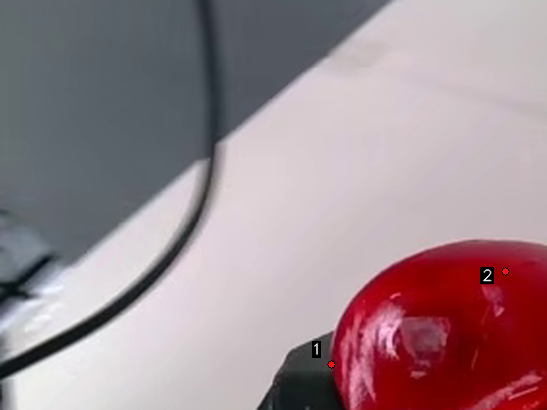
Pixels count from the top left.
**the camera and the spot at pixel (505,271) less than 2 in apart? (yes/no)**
no

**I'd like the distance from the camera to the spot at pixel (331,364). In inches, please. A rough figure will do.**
3

